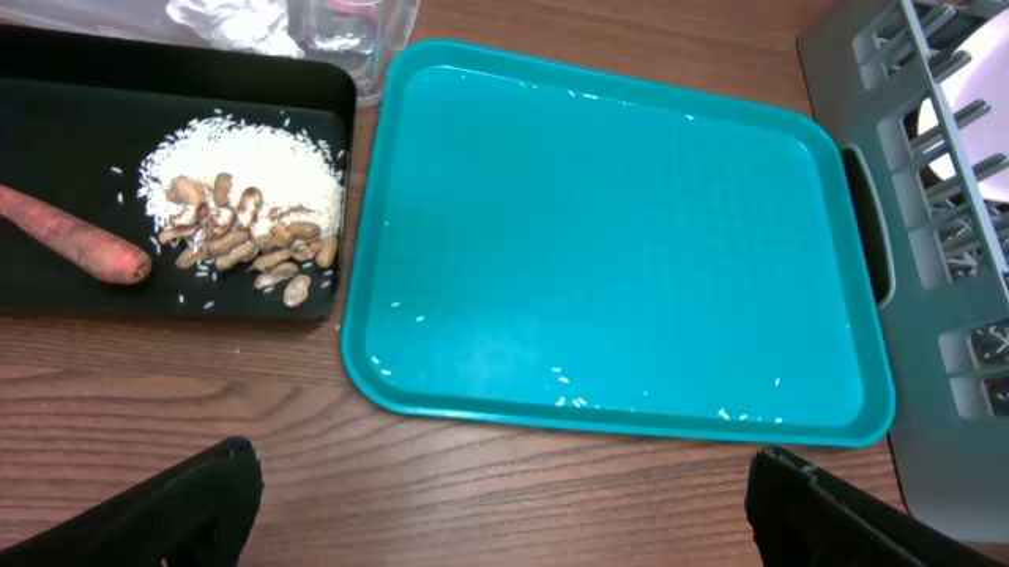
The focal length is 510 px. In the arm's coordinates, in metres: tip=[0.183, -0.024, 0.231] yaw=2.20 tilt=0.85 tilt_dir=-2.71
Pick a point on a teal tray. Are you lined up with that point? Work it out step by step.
Teal tray: pixel (610, 277)
Spot straight below the gripper: (418, 479)
Gap right in the image ≈ 0.135 m
Gap up in the image ≈ 0.145 m
Image right, in the arm's axes = (cos(yaw), sin(yaw)) = (cos(2.20), sin(2.20)) = (-0.589, 0.808)
Image up, in the arm's axes = (-sin(yaw), cos(yaw)) = (-0.808, -0.589)
Move = gap right × image right + gap up × image up = 0.135 × (-0.589, 0.808) + 0.145 × (-0.808, -0.589) = (-0.197, 0.024) m
Goal = tip + move = (0.183, -0.024) + (-0.197, 0.024) = (-0.014, 0.000) m
Distance to move = √((-0.197)² + 0.024²) = 0.198 m
Lined up (within 0.02 m)? 0.198 ≥ 0.02, so no
